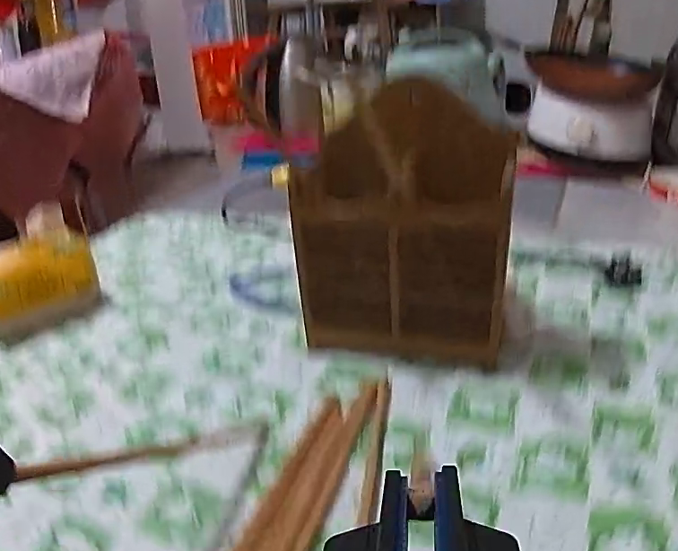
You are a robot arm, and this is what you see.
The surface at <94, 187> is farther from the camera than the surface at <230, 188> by four feet.
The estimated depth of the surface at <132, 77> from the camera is six feet.
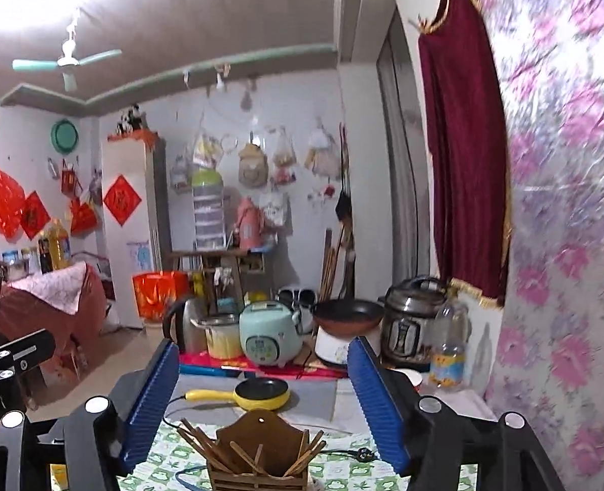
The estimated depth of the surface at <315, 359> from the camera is three feet.
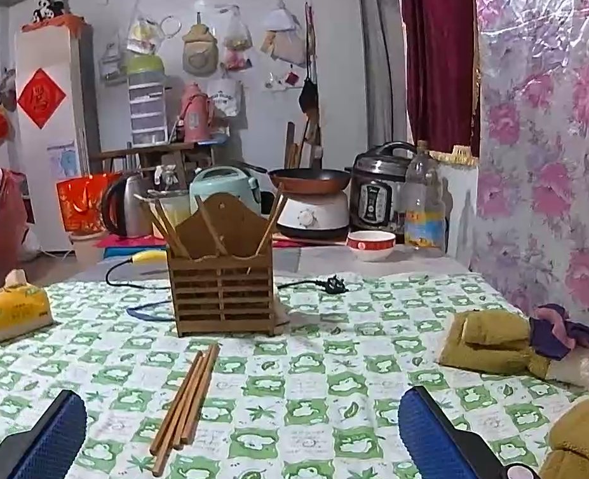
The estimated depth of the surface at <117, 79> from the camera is eight feet.
